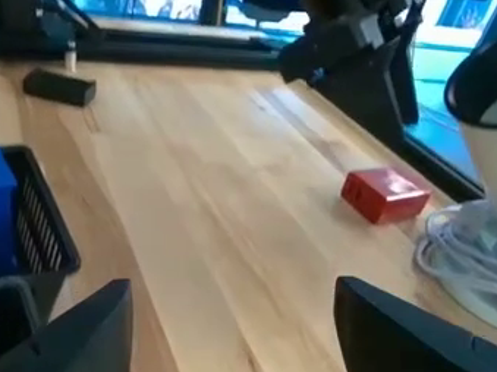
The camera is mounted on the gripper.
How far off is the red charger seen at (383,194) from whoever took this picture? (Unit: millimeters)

Close to 373 mm.

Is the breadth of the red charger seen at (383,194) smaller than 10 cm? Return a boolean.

true

